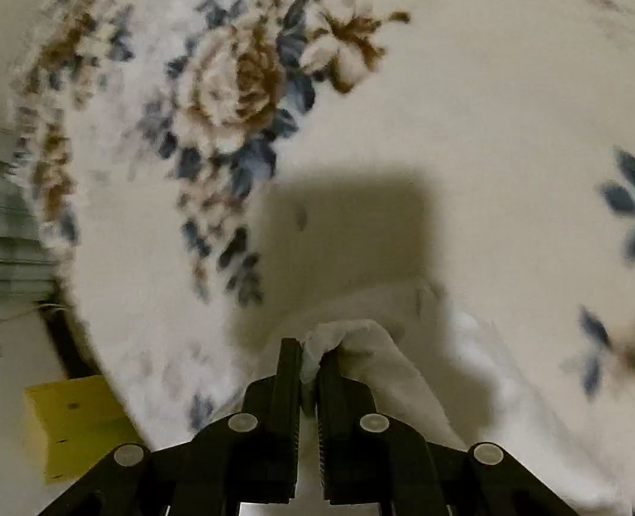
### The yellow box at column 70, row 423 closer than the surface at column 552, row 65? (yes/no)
No

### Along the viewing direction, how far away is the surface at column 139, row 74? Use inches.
10.3

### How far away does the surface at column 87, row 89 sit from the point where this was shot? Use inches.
12.2

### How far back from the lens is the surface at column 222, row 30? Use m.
0.218

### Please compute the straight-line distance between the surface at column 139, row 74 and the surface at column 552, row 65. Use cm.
30.5

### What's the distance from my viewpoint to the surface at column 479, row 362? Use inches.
5.6

